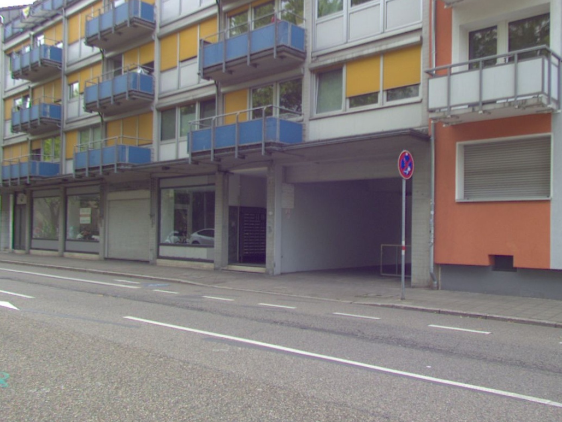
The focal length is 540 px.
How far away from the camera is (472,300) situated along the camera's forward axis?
1128 centimetres

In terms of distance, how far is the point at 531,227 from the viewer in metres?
11.3

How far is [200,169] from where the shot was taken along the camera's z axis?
772 inches

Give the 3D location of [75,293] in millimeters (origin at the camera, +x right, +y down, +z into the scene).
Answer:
(-4857, 1904, 13124)

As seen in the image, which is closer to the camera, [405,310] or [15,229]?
[405,310]

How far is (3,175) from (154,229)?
12.0m

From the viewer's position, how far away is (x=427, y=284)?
13.1 metres

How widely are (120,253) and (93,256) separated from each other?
240cm

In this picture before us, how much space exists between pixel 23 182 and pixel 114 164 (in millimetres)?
8747

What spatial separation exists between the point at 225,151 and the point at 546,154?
9.01 metres

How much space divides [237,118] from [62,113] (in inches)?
584

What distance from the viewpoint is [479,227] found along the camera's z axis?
1213cm

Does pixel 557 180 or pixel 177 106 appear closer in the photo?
pixel 557 180

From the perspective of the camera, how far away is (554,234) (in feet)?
36.1

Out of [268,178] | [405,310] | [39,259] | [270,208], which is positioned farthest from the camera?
[39,259]

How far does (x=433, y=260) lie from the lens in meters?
12.7

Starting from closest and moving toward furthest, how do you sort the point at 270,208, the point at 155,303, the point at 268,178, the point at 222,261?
the point at 155,303
the point at 268,178
the point at 222,261
the point at 270,208

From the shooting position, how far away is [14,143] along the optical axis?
31.4m

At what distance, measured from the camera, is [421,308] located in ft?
34.7

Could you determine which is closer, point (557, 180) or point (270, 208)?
point (557, 180)

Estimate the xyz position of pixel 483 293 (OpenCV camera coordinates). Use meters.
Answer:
(4.61, 1.82, 12.18)

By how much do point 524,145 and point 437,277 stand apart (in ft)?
11.6

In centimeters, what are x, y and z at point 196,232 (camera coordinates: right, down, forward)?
(-424, 108, 2795)
